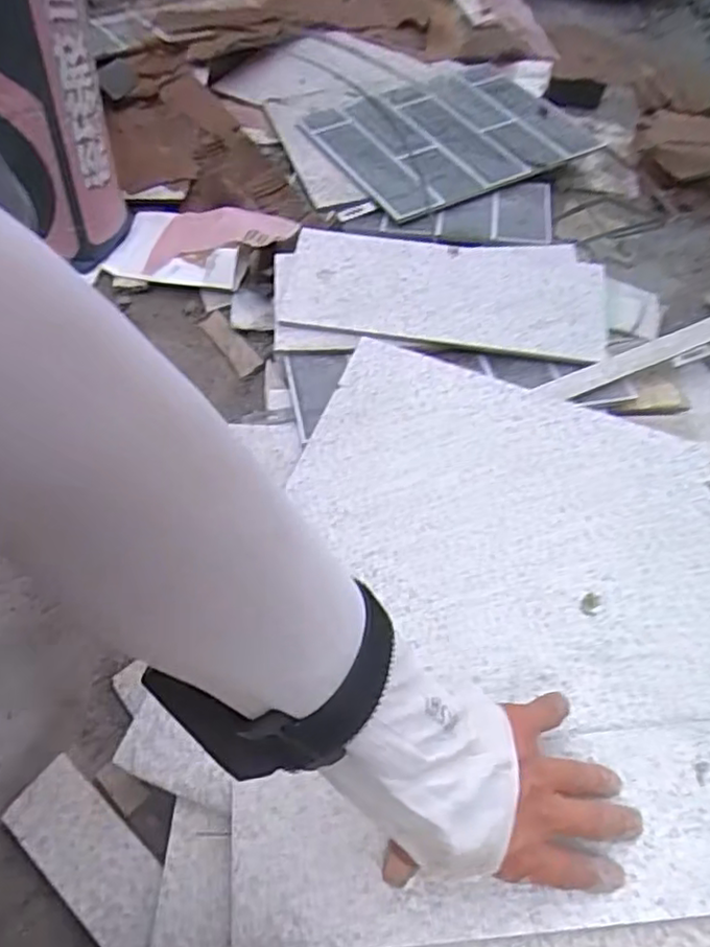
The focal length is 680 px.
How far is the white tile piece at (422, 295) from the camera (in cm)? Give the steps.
Opposite edges: (289, 269), (605, 309)
Actual size ≈ 31.6 cm
Apparent size = √((605 - 289)² + (309 - 269)²) = 319 px
Distance = focal length × actual size / apparent size = 680 × 31.6 / 319 = 67.4 cm
